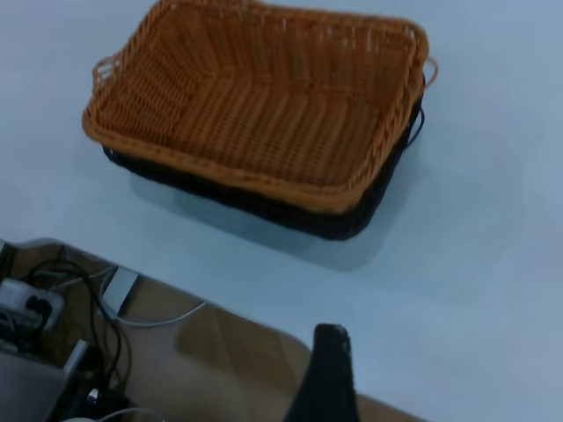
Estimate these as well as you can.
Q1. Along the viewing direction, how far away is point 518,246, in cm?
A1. 54.1 centimetres

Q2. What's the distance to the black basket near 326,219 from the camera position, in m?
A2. 0.486 metres

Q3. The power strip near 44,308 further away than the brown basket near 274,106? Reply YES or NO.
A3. YES

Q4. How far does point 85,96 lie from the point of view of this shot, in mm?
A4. 703 millimetres

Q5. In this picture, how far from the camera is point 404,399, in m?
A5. 0.500 metres

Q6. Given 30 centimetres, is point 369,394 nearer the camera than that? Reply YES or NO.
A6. NO

